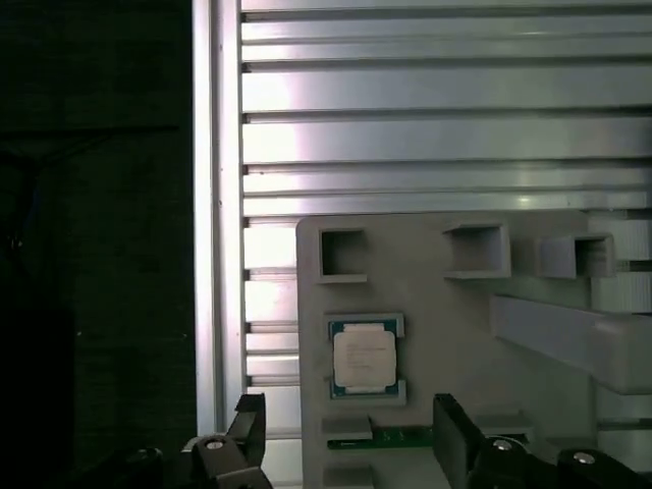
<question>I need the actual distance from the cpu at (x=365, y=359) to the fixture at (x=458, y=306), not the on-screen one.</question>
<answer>Approximately 8.0 cm.</answer>
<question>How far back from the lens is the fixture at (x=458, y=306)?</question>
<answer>Approximately 29.7 cm.</answer>
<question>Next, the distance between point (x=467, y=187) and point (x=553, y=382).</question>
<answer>Approximately 15.8 cm.</answer>
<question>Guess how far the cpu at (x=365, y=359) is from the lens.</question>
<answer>Approximately 28.1 cm.</answer>
